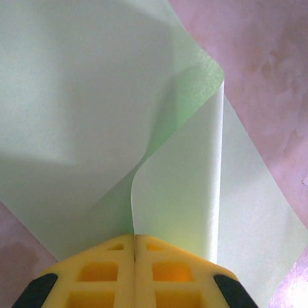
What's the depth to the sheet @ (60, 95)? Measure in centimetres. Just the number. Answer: 8.5
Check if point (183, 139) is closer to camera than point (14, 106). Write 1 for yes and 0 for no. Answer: 0
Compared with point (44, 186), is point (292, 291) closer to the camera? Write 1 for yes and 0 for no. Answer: 0
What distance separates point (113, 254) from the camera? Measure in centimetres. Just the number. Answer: 7.3
